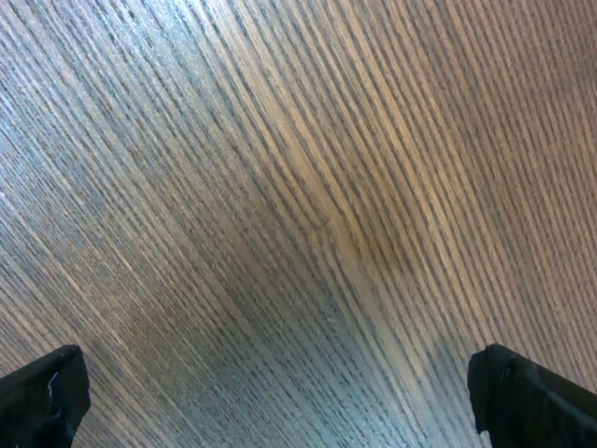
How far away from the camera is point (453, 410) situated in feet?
0.425

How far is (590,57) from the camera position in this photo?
0.365ft

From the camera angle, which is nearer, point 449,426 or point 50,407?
point 50,407

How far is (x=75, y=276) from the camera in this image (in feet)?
0.341

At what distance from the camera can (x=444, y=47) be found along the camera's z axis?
105mm

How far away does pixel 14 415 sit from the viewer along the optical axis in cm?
6.9

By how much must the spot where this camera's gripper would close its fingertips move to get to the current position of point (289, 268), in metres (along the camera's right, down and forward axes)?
(0.001, -0.022, 0.017)

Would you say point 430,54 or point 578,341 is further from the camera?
point 578,341

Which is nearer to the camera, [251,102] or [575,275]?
[251,102]

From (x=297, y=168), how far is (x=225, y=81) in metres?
0.028

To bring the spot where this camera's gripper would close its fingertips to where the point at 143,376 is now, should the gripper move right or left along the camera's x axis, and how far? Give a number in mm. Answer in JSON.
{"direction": "left", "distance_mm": 40}

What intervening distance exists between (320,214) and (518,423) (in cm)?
6.4

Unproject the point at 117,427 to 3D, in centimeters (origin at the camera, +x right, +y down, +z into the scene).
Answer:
(-5.2, 5.9, 11.4)

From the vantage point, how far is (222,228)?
10.7 centimetres

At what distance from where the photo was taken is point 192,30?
9.6 cm

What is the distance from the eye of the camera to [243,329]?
11.3cm

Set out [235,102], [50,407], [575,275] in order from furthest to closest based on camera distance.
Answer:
[575,275] > [235,102] > [50,407]

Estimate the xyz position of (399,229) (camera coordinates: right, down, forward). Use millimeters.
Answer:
(28, 2, 114)

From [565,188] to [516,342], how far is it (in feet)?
0.161

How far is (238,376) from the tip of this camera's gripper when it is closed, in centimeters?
2.7

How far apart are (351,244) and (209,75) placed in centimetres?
5.8

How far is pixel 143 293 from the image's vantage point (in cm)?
10.7

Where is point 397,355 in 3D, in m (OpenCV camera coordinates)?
(0.030, 0.040, 0.122)

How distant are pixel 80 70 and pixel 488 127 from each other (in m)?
0.106

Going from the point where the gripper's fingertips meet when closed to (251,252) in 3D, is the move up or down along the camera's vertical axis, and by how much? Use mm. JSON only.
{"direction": "up", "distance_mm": 26}

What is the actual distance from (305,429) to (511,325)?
2.81 inches

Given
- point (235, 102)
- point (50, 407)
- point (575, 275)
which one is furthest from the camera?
point (575, 275)
